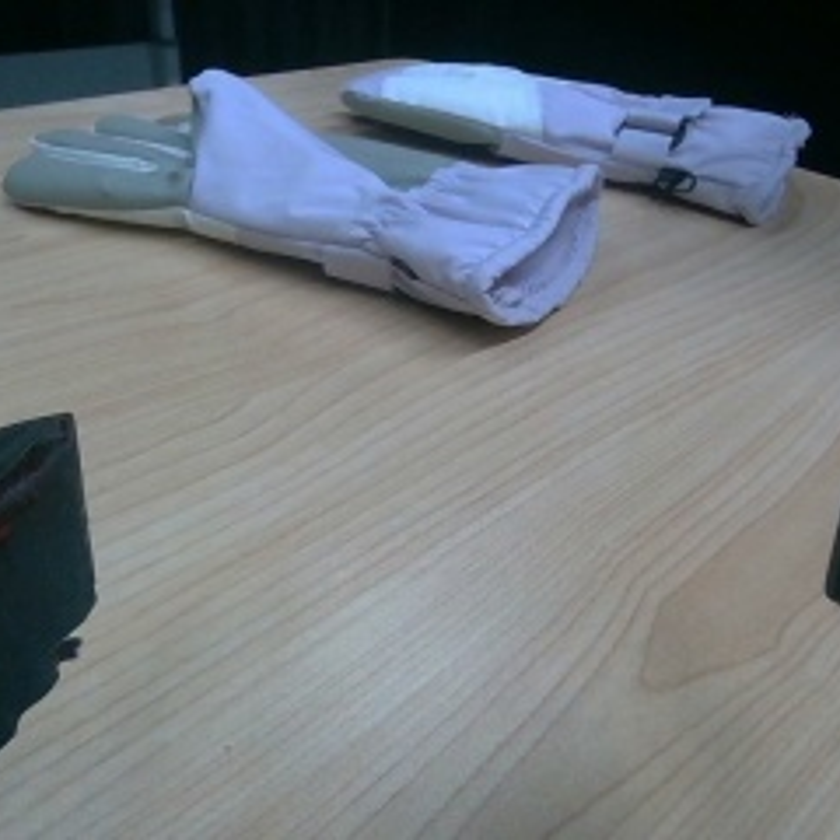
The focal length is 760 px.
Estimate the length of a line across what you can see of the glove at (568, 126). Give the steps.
Real span ≈ 22.9 cm
Edge pixels: (354, 80), (785, 173)
Apparent span = √((785 - 354)² + (173 - 80)²) = 441 px
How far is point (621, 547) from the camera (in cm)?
18.4
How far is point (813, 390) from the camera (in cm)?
24.5
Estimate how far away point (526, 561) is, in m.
0.178
